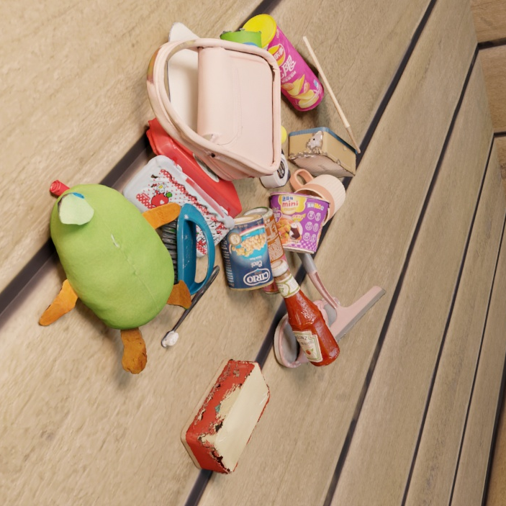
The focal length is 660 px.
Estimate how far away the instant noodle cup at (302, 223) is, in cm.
119.3
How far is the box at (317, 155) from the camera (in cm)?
132.5
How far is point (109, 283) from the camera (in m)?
0.752
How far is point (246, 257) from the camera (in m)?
1.025
